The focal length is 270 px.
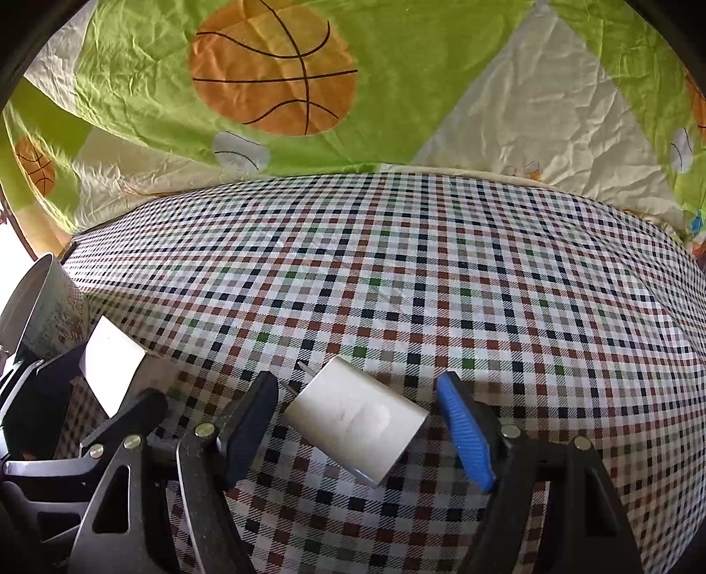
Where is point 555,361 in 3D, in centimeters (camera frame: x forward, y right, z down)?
(11.7, 10.9, 3.2)

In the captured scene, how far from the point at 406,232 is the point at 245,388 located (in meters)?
0.15

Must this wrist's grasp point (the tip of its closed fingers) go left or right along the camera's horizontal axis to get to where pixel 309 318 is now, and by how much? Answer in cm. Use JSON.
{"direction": "left", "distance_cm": 2.7}

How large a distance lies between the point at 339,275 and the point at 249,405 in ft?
0.34

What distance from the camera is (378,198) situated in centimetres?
22.2

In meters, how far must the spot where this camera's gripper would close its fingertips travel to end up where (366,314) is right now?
0.04

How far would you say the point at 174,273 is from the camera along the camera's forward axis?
7.43 inches

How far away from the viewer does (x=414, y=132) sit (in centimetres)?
21.2

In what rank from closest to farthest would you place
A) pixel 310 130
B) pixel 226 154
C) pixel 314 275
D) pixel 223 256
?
1. pixel 314 275
2. pixel 223 256
3. pixel 310 130
4. pixel 226 154

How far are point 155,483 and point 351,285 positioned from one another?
14.2cm

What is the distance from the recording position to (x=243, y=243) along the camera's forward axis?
0.660 feet

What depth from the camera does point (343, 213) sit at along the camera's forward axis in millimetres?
211

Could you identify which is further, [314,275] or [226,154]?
[226,154]

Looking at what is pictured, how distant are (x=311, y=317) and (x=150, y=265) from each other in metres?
0.18

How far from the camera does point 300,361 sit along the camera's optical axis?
0.13 metres

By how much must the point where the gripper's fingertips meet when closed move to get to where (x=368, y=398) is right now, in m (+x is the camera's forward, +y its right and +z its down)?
(-0.030, 0.003, -0.001)

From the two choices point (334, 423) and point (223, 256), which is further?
point (223, 256)

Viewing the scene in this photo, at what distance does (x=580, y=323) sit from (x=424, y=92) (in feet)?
0.71

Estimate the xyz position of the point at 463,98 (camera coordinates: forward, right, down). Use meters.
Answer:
(0.172, 0.094, -0.179)

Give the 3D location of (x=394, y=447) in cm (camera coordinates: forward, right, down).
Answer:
(8.6, 1.4, 5.1)

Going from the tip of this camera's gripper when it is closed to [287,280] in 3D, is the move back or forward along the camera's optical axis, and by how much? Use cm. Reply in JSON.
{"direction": "forward", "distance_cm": 4.1}

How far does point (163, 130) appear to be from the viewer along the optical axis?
20.2cm

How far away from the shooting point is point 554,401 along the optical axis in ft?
0.34

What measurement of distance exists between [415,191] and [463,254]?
0.09 m

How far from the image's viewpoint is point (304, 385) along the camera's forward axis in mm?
126

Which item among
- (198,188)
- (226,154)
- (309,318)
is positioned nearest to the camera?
(309,318)

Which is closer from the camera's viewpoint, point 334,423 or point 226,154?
point 334,423
